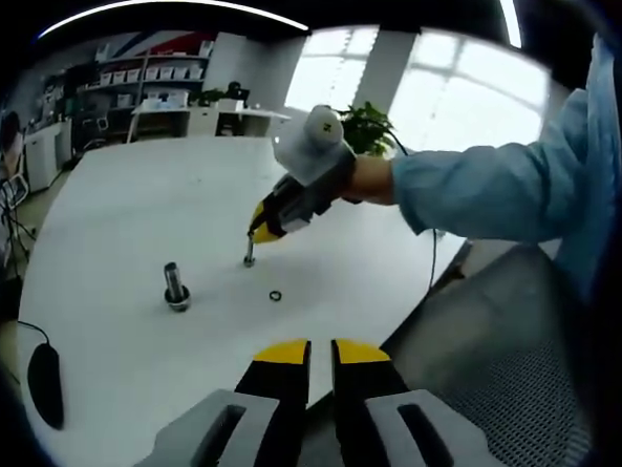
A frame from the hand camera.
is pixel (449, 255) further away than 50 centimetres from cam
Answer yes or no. Yes
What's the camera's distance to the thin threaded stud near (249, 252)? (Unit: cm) 33.9
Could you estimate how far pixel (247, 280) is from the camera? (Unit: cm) 32.7
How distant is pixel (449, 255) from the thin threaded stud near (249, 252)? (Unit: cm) 60.0
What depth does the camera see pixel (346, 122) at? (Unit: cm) 93.1
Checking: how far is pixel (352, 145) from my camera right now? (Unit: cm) 91.0
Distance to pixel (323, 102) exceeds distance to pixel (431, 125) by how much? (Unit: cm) 112.6
